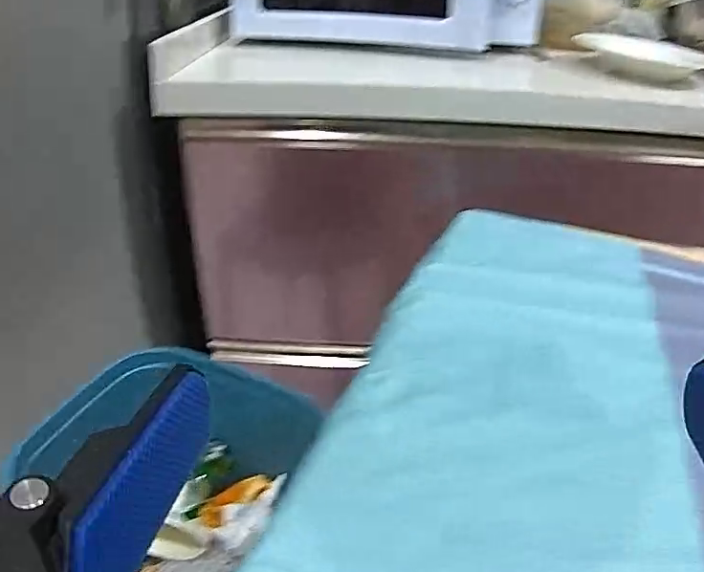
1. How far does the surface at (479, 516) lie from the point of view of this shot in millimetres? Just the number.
273
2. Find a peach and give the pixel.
no peach in view
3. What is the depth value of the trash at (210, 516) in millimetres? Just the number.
458
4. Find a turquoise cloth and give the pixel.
(488, 539)
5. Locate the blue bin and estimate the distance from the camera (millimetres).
(56, 448), 396 millimetres
